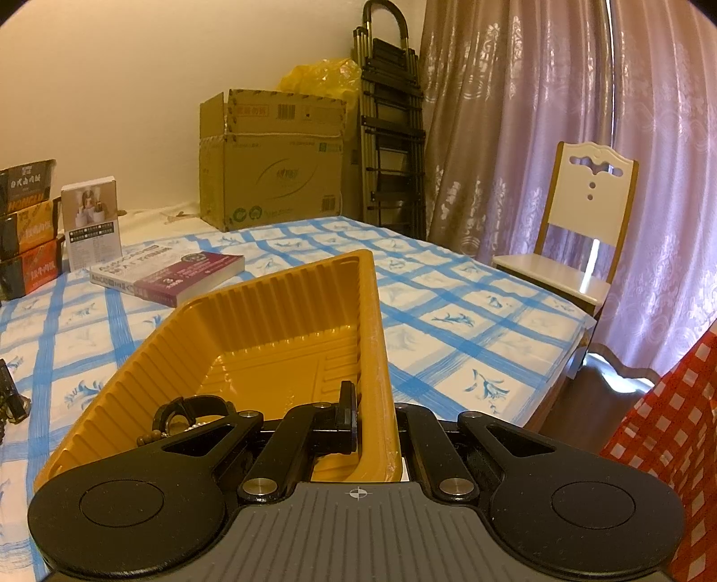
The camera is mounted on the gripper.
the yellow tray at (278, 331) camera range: 32.8 cm
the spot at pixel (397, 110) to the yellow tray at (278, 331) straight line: 165.3 cm
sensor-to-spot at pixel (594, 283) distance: 97.8 cm
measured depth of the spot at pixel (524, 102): 117.8 cm
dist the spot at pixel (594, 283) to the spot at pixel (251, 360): 116.6 cm
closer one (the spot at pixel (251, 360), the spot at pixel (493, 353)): The spot at pixel (251, 360)
